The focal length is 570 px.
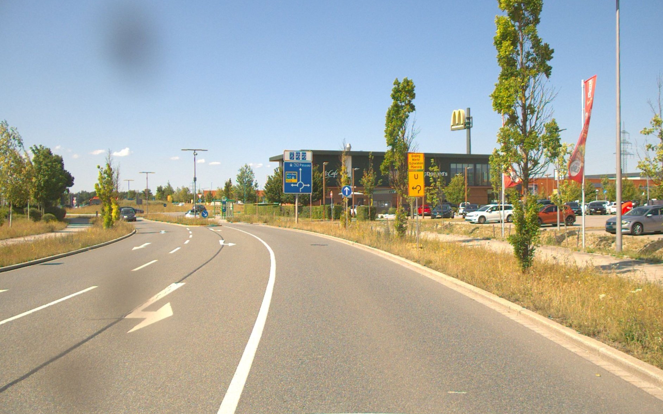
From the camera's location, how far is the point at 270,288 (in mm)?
10891

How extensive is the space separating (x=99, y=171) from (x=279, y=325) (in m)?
35.2

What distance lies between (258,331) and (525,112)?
24.6 feet

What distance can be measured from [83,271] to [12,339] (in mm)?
8405

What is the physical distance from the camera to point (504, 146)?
467 inches

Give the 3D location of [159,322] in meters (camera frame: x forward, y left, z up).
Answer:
(7.66, 2.30, -1.47)

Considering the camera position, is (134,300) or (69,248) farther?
(69,248)

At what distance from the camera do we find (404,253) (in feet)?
58.7

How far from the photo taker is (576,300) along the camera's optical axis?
7.25 metres

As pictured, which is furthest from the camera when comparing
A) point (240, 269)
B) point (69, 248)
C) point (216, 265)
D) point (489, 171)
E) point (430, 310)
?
point (489, 171)

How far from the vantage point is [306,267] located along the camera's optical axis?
49.3 ft

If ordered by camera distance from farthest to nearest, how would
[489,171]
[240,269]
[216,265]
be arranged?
[489,171], [216,265], [240,269]

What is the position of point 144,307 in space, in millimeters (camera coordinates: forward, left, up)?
(8759, 2865, -1472)

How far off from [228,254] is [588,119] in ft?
48.3

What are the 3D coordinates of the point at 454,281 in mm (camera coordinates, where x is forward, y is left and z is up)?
(11824, -2550, -1474)

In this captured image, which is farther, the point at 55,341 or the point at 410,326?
the point at 410,326

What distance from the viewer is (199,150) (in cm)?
5636

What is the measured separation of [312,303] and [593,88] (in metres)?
17.9

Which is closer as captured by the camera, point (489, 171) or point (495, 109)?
point (495, 109)

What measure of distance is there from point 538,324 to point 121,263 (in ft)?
43.5

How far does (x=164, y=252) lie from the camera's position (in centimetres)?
2116

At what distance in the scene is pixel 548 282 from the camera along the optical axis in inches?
378

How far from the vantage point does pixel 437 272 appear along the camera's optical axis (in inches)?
514
